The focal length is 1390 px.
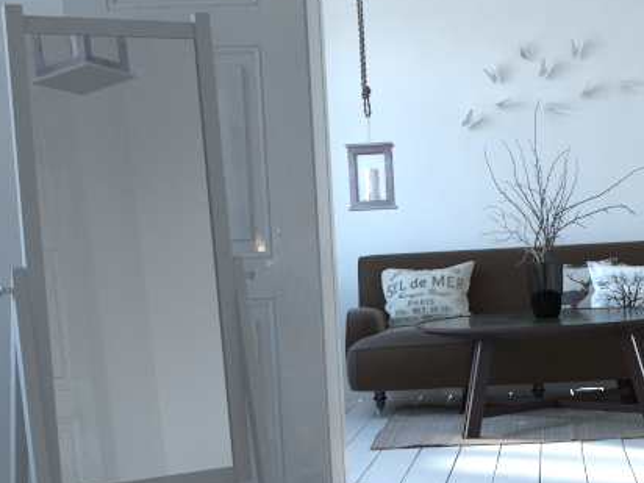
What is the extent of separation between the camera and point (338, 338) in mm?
4321

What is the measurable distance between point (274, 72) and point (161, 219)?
2.65 ft

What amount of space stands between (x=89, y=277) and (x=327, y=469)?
3.51 feet

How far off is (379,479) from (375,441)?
2.99ft

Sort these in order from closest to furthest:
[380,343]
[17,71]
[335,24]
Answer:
[17,71] → [380,343] → [335,24]

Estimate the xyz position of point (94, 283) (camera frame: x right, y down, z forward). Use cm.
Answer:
(-51, 10, 326)

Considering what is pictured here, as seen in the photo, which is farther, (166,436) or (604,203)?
(604,203)

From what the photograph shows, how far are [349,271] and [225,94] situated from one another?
4.15 meters

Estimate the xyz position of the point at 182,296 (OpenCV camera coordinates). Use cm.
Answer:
(-33, 13, 334)

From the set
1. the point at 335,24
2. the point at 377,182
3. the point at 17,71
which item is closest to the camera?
the point at 17,71

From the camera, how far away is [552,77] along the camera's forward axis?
25.9 feet

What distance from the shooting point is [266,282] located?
3981mm

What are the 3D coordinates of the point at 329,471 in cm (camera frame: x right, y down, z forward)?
(2, 67, 406)

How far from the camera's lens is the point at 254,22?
3983mm

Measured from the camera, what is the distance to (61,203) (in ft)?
10.7

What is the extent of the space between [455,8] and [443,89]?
473mm

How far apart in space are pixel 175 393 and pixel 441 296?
4.31 m

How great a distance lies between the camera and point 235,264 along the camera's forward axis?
11.2ft

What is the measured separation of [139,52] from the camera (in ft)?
11.1

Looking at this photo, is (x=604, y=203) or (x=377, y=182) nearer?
(x=377, y=182)

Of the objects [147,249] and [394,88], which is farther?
[394,88]

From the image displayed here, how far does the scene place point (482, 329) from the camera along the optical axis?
6095 millimetres

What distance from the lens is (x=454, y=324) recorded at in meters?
6.55
